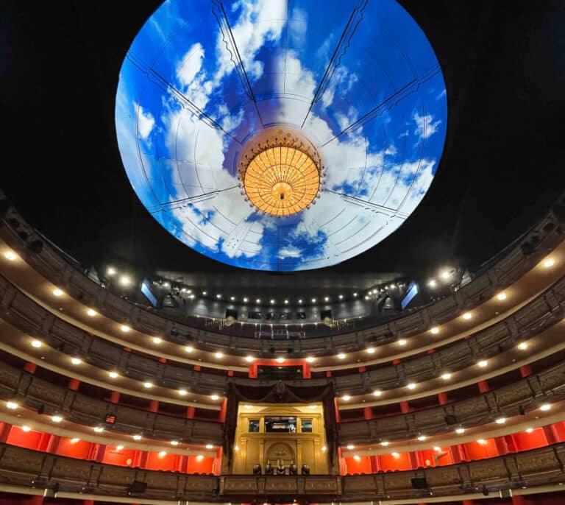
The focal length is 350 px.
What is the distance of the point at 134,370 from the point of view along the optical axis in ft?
66.6

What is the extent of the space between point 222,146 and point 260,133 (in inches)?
89.7

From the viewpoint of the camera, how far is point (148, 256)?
24531mm

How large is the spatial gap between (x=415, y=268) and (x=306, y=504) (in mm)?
16337

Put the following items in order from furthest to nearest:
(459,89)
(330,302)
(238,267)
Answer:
1. (330,302)
2. (238,267)
3. (459,89)

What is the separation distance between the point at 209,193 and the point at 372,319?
1581 centimetres

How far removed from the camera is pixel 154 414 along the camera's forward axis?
19688 mm

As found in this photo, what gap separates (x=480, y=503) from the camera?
15.8m

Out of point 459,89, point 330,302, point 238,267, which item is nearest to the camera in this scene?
point 459,89

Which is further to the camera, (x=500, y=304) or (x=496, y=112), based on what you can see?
(x=500, y=304)

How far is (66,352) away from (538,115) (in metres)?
24.4

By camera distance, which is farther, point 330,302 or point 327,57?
point 330,302

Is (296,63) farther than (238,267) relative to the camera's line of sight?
No

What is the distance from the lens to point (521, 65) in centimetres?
1403

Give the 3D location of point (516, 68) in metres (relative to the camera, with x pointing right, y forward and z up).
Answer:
(9.36, 14.13, 7.36)

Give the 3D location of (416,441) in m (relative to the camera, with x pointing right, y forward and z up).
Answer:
(7.70, 20.22, -10.82)

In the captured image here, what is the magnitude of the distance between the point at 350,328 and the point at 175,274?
14217 mm

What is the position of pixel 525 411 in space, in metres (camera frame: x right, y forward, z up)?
(10.61, 15.38, -6.95)

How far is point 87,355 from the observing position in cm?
1817

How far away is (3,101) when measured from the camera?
14.6m

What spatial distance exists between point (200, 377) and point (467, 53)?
21934mm

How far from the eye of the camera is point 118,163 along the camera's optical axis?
17.6 metres

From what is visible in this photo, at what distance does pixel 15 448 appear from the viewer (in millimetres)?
13070
